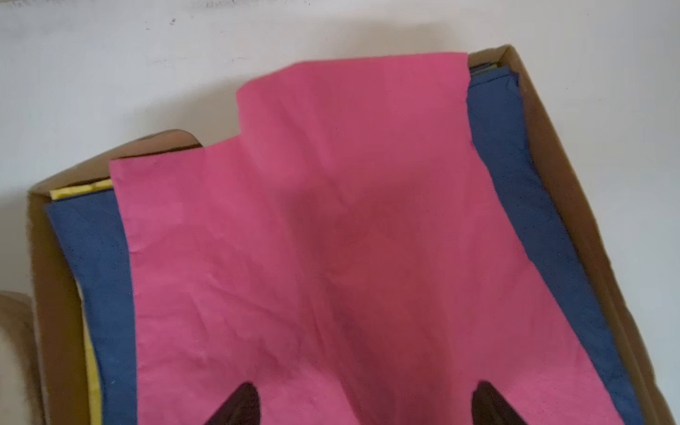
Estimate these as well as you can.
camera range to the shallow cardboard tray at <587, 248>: 12.7 centimeters
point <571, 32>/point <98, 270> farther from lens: point <571, 32>
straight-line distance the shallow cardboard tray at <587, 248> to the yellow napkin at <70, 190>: 21.1 centimeters
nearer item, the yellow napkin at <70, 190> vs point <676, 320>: the yellow napkin at <70, 190>
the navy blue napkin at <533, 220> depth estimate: 13.4 centimeters
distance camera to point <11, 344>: 11.6 centimeters
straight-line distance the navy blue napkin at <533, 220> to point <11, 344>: 20.4 centimeters
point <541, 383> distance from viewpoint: 11.8 centimeters
